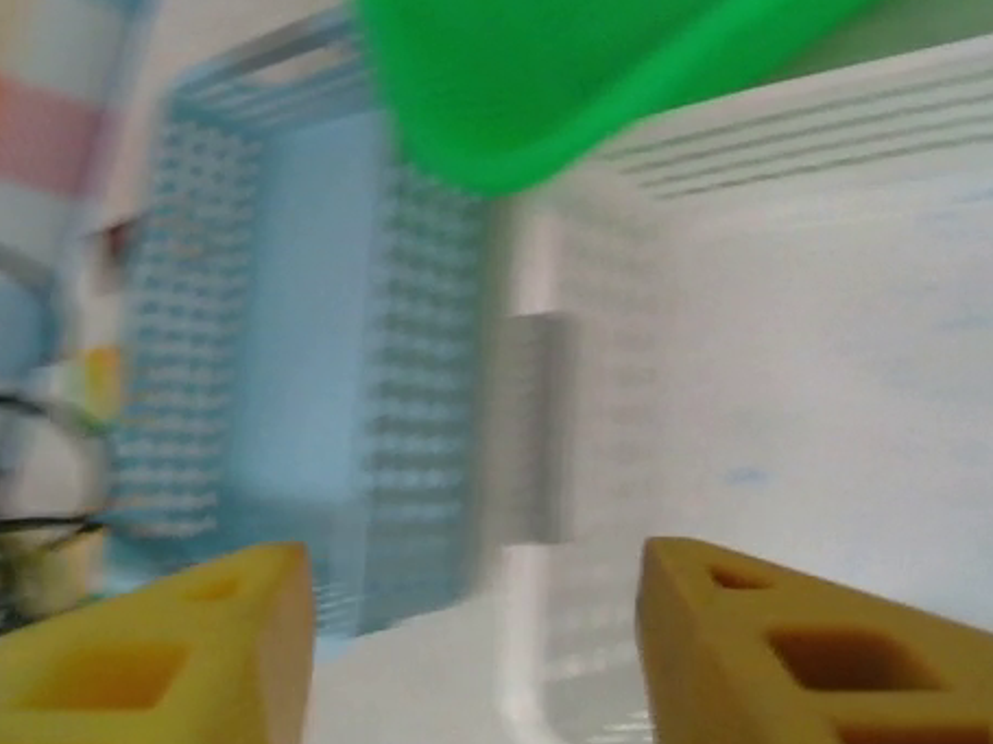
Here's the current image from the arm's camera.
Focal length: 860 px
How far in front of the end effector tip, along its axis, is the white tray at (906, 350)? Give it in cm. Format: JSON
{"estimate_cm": 19.0}
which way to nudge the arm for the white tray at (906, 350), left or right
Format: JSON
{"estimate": "right"}
